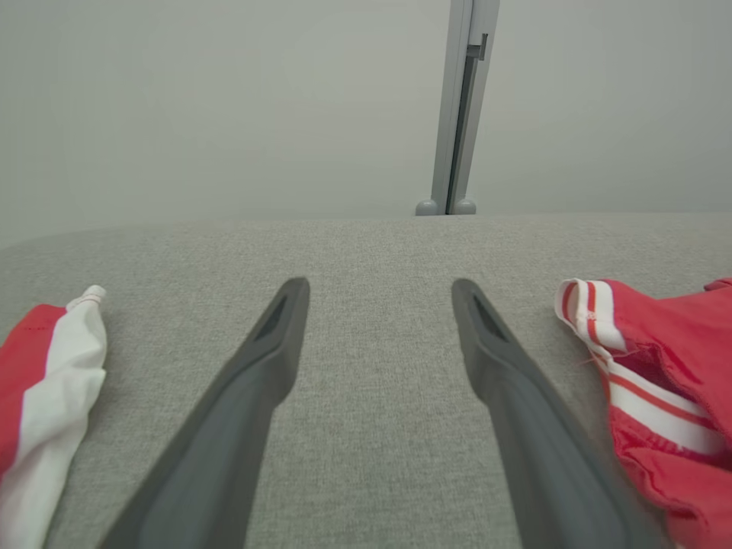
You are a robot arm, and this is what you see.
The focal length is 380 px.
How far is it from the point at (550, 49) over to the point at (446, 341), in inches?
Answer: ~21.2 inches
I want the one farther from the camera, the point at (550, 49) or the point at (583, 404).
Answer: the point at (550, 49)
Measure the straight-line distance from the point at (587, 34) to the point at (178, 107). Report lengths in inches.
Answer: ~24.5 inches
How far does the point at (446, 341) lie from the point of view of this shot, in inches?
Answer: ~8.4 inches
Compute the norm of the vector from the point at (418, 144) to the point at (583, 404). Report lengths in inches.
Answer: ~20.4 inches
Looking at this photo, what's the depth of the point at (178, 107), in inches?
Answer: ~22.4 inches
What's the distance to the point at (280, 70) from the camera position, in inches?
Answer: ~21.3 inches
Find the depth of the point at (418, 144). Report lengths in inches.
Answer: ~24.0 inches
